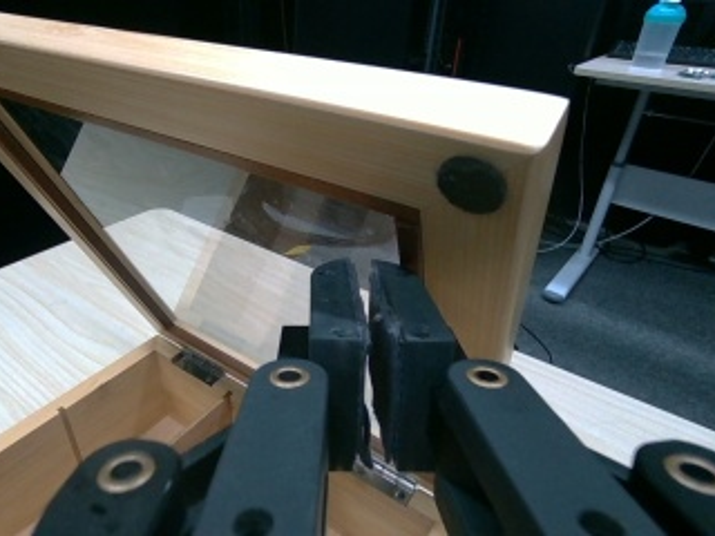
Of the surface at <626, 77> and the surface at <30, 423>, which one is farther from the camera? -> the surface at <626, 77>
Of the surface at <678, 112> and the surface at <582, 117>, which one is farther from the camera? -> the surface at <582, 117>
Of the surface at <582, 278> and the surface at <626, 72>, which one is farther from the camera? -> the surface at <582, 278>
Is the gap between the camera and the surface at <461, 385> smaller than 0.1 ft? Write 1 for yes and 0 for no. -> 0
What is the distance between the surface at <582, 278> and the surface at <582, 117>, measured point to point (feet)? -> 2.0 ft
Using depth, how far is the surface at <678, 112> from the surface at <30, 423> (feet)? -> 6.3 ft
